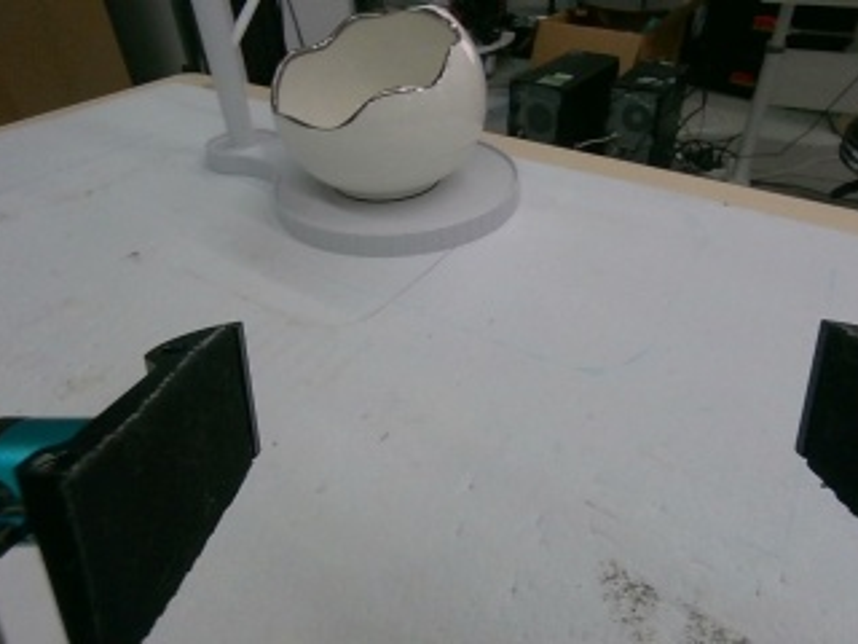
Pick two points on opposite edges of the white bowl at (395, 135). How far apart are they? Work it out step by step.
Actual size ≈ 12.3 cm
Edge pixels: (281, 131), (484, 80)
Apparent size = sqrt((484 - 281)^2 + (131 - 80)^2) = 209 px
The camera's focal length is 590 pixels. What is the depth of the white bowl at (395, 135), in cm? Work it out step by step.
Distance from the camera = focal length * actual size / apparent size = 590 * 12.3 / 209 = 34.7 cm
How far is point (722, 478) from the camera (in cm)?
22.4
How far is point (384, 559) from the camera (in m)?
0.200
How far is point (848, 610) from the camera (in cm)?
18.4
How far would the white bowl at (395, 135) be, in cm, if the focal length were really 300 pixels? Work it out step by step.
Distance from the camera = focal length * actual size / apparent size = 300 * 12.3 / 209 = 17.7 cm
